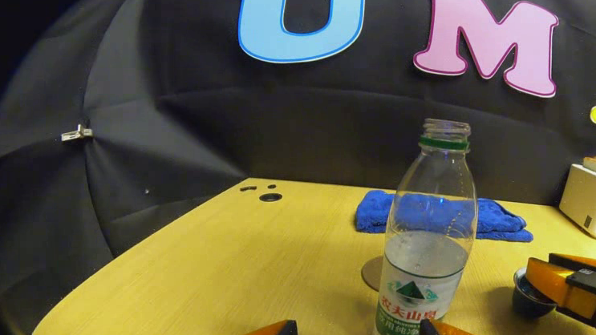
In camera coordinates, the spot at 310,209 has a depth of 503 millimetres.
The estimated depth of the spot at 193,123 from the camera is 647 millimetres.
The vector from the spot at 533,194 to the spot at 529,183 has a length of 46 millimetres.
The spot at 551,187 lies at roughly 426 millimetres from the camera.
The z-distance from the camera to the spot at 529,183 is 449 millimetres.
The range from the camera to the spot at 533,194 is 453 millimetres.
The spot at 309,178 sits 629 millimetres from the camera.
